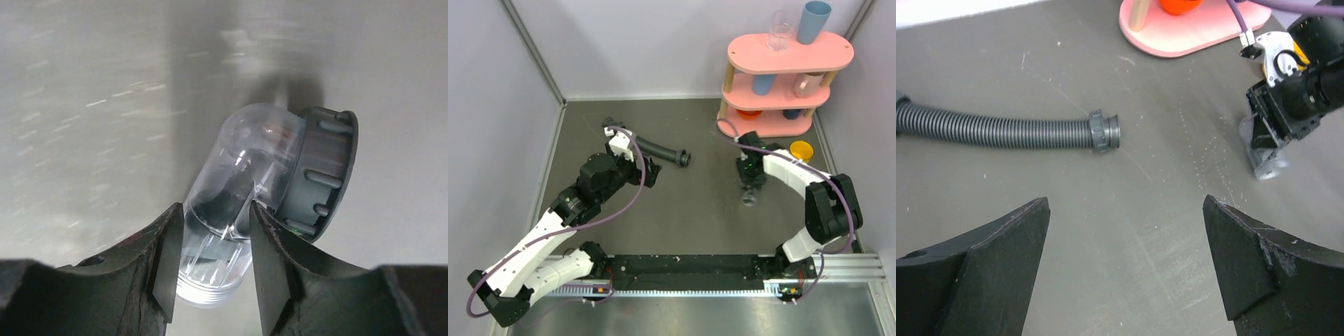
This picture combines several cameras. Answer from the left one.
the elbow fitting @ <245, 161> lateral offset from jaws (cm; use signs: + is right): +1.5
fingertip plane to the elbow fitting @ <245, 161> (cm): 1.2
